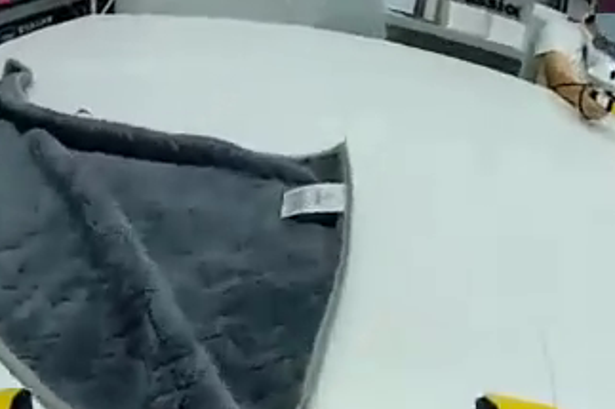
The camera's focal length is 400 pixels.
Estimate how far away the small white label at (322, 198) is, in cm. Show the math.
True size ≈ 5.1 cm
Edge pixels: (283, 202), (346, 197)
Apparent size = √((346 - 283)² + (202 - 197)²) = 63 px
Distance from the camera = focal length · true size / apparent size = 400 · 5.1 / 63 = 32.4 cm
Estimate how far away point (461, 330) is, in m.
0.244
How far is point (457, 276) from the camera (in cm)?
28.7
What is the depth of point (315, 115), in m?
0.526
